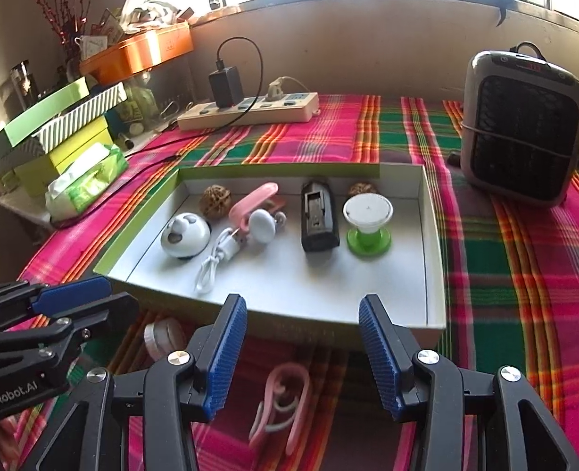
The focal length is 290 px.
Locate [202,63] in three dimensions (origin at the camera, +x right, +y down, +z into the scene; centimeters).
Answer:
(-21.7, -41.6, 59.3)

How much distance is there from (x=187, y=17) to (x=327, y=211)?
1.973 feet

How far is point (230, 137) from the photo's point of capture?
0.419m

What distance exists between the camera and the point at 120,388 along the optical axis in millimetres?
66

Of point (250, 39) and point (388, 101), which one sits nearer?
point (388, 101)

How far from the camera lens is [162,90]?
547 mm

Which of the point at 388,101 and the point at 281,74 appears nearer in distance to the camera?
the point at 388,101

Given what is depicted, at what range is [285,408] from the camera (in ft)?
0.430

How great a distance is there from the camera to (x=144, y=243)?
0.245 meters

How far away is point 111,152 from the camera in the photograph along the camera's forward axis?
38.6 cm

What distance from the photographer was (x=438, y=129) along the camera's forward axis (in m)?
0.342

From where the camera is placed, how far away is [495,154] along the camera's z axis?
195 mm

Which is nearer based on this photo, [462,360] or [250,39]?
[462,360]

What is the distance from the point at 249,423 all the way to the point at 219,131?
426mm

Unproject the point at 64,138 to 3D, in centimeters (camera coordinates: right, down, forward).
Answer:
(-37.4, -15.5, 35.2)

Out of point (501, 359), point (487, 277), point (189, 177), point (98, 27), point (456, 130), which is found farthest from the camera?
point (98, 27)

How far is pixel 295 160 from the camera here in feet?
1.065

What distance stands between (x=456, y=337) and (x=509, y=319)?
0.042 m

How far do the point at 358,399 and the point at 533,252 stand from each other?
0.583 ft

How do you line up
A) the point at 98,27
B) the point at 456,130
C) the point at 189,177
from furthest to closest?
the point at 98,27 > the point at 456,130 > the point at 189,177

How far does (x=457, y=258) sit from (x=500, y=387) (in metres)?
0.148

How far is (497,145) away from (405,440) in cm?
22.9

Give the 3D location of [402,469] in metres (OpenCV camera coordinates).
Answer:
(0.054, 0.116, 0.100)
